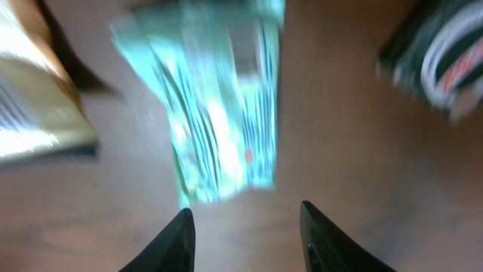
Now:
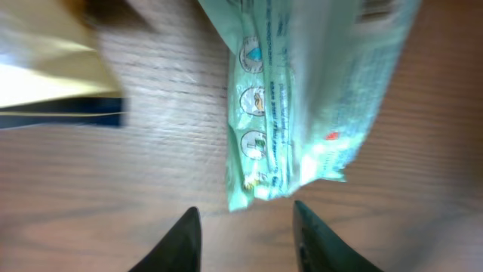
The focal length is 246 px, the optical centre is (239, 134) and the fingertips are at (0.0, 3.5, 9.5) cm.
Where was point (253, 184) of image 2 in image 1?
[193, 192]
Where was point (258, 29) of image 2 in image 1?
[176, 85]
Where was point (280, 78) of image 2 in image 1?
[196, 116]
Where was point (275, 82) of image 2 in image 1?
[194, 122]
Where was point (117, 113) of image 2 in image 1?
[93, 146]
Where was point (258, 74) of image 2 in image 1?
[183, 115]
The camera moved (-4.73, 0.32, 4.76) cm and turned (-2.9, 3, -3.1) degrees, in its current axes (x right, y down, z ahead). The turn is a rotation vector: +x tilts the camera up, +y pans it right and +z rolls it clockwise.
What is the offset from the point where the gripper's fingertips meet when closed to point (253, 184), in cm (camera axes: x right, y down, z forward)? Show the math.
In image 1: (193, 192)
Lens distortion: small
Corrected for the turn = (193, 192) rotated by (2.9, -3, 3.1) degrees = (177, 177)
Shift in x = 177 - 253 = -76 px
Pixels from centre = 177 - 239 = -62 px
Depth = (focal length * move right - pixels from centre * move ahead) / shift = (246 * (-4.73) - (-62) * 4.76) / (-76) = (-1163.58 - (-295.12)) / (-76) = -868.46 / (-76) = 11.4 cm
Right of the camera = (x - centre x) * depth / focal length = (253 - 239) * 11.4 / 246 = 0.6 cm
Down from the camera = (y - centre y) * depth / focal length = (184 - 134) * 11.4 / 246 = 2.3 cm
Offset = (right, down, depth) - fingertips = (0.6, 2.3, 11.4) - (0.0, 3.5, 9.5) = (0.6, -1.2, 1.9) cm
Between the fingers? no
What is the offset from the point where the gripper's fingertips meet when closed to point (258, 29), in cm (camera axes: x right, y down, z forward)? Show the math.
In image 1: (176, 85)
Lens distortion: small
Corrected for the turn = (176, 85) rotated by (2.9, -3, 3.1) degrees = (164, 67)
Shift in x = 164 - 258 = -94 px
Pixels from centre = 164 - 239 = -75 px
Depth = (focal length * move right - pixels from centre * move ahead) / shift = (246 * (-4.73) - (-75) * 4.76) / (-94) = (-1163.58 - (-357)) / (-94) = -806.58 / (-94) = 8.6 cm
Right of the camera = (x - centre x) * depth / focal length = (258 - 239) * 8.6 / 246 = 0.7 cm
Down from the camera = (y - centre y) * depth / focal length = (29 - 134) * 8.6 / 246 = -3.7 cm
Offset = (right, down, depth) - fingertips = (0.7, -3.7, 8.6) - (0.0, 3.5, 9.5) = (0.7, -7.2, -0.9) cm
Between the fingers? no
